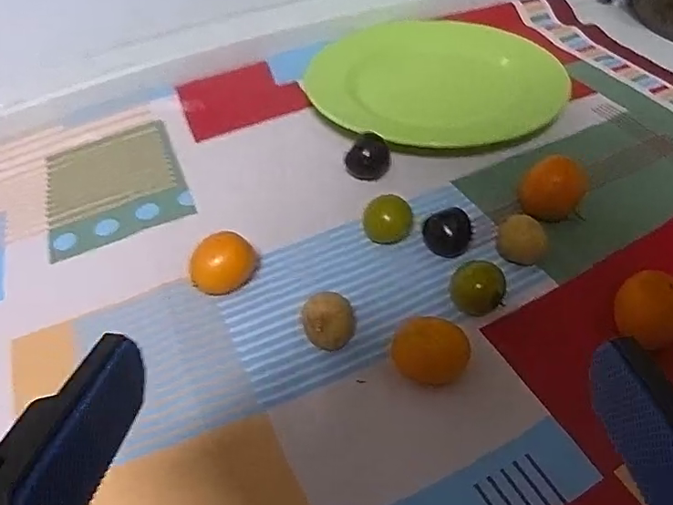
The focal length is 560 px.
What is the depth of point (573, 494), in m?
0.193
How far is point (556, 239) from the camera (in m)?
0.315
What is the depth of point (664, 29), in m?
0.550
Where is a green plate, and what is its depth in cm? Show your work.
Pixel: (427, 84)
Edge pixels: (302, 84), (570, 84)
Span in pixels = 570 - 302 = 268 px
Actual span ~ 21.7 cm
Distance from the camera = focal length * actual span / span in pixels = 560 * 21.7 / 268 = 45.3 cm
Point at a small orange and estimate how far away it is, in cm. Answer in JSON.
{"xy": [649, 305], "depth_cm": 23.3}
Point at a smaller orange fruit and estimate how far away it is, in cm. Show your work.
Pixel: (224, 261)
Edge pixels: (197, 288), (246, 239)
Span in pixels = sqrt((246 - 197)**2 + (288 - 239)**2) = 69 px
Actual span ~ 3.7 cm
Distance from the camera = focal length * actual span / span in pixels = 560 * 3.7 / 69 = 30.0 cm
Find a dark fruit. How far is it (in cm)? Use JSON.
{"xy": [447, 231], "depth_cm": 30.0}
